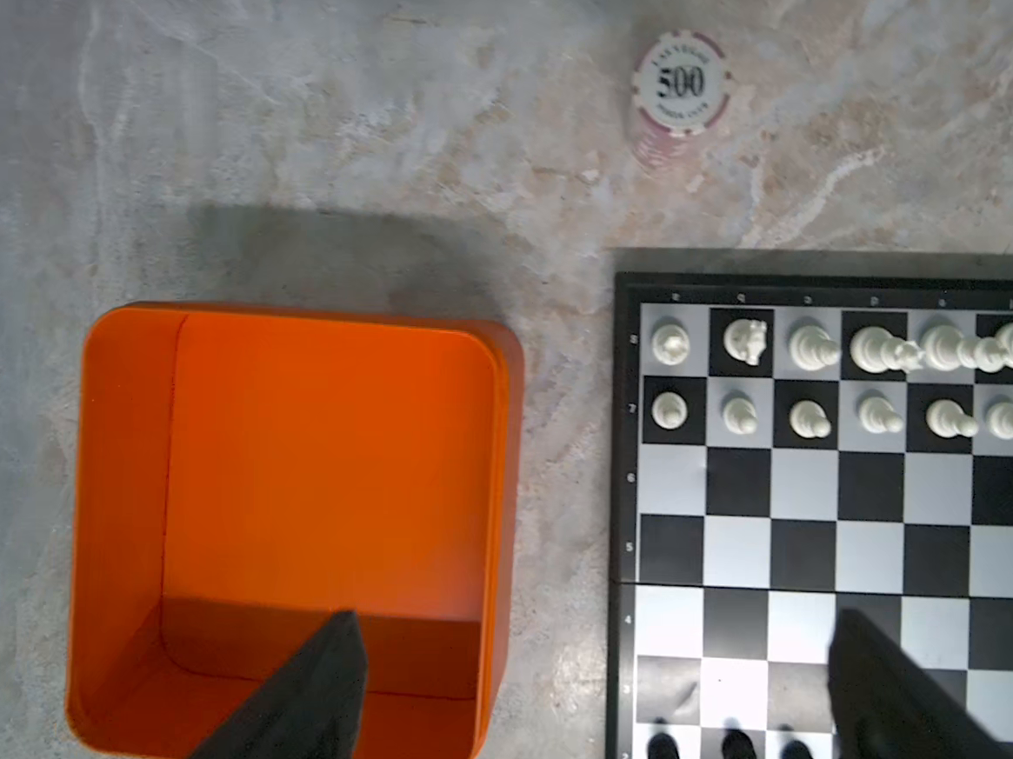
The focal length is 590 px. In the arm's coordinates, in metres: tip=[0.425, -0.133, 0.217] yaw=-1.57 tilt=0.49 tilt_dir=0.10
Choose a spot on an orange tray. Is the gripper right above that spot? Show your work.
Orange tray: at (302, 449)
Spot straight below the gripper: (609, 420)
Offset right in the image: about -0.160 m
Offset up in the image: about -0.016 m
Image right, in the arm's axes = (cos(yaw), sin(yaw)) = (cos(-1.57), sin(-1.57)) = (0.001, -1.000)
Image up, in the arm's axes = (-sin(yaw), cos(yaw)) = (1.000, 0.001)
Move = offset right * image right + offset up * image up = -0.160 * (0.001, -1.000) + (-0.016) * (1.000, 0.001) = (-0.016, 0.160) m
New position = tip + move = (0.425, -0.133) + (-0.016, 0.160) = (0.409, 0.027) m
Length of the move = sqrt((-0.016)^2 + 0.160^2) = 0.161 m
Lined up (within 0.02 m)? 0.161 >= 0.02, so no
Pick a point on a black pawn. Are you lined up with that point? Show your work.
Black pawn: at (736, 747)
Spot straight below the gripper: (609, 420)
Offset right in the image: about 0.060 m
Offset up in the image: about -0.145 m
Image right, in the arm's axes = (cos(yaw), sin(yaw)) = (cos(-1.57), sin(-1.57)) = (0.001, -1.000)
Image up, in the arm's axes = (-sin(yaw), cos(yaw)) = (1.000, 0.001)
Move = offset right * image right + offset up * image up = 0.060 * (0.001, -1.000) + (-0.145) * (1.000, 0.001) = (-0.145, -0.060) m
New position = tip + move = (0.425, -0.133) + (-0.145, -0.060) = (0.280, -0.193) m
Length of the move = sqrt((-0.145)^2 + (-0.060)^2) = 0.157 m
Lined up (within 0.02 m)? 0.157 >= 0.02, so no
